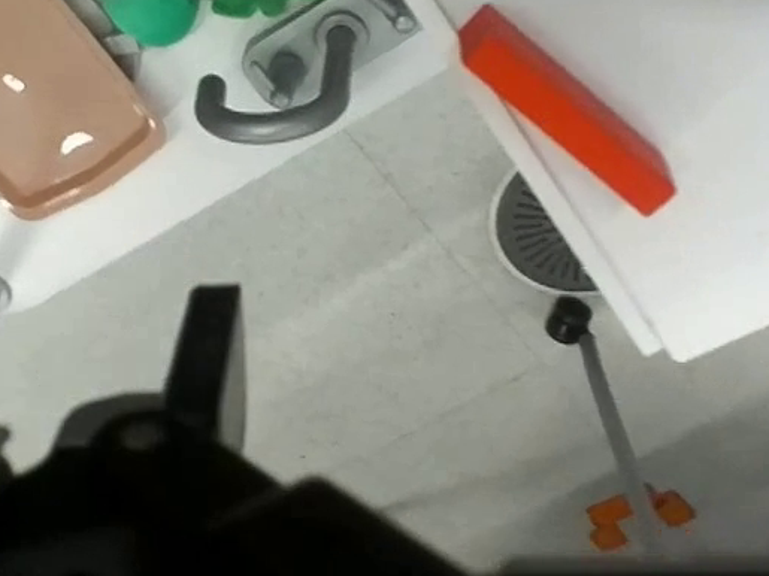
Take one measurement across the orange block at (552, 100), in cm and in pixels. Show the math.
Actual span ≈ 9.3 cm
Edges: (464, 24), (668, 200)
Span in pixels = √((668 - 464)² + (200 - 24)²) = 269 px
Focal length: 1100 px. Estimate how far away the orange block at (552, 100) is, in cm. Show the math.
Depth = focal length · actual span / span in pixels = 1100 · 9.3 / 269 = 38.0 cm
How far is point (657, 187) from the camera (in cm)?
37.7
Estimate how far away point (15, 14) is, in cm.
77.3
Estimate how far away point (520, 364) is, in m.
1.48
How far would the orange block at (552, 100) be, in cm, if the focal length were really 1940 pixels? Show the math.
Depth = focal length · actual span / span in pixels = 1940 · 9.3 / 269 = 67.1 cm
